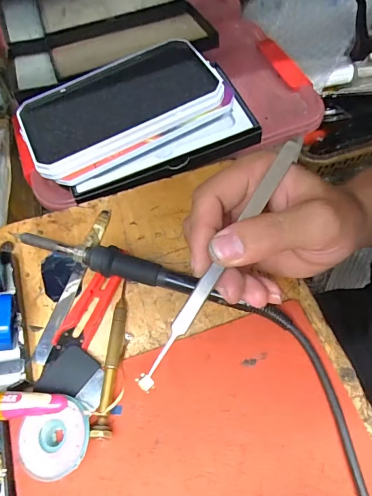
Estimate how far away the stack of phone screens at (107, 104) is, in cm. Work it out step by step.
Endpoints: (29, 153), (216, 70)
True size ~ 18.3 cm
Size in the image = sqrt((216 - 29)**2 + (153 - 70)**2) = 205 px
Focal length ~ 380 px
Distance = focal length * true size / size in the image = 380 * 18.3 / 205 = 33.9 cm
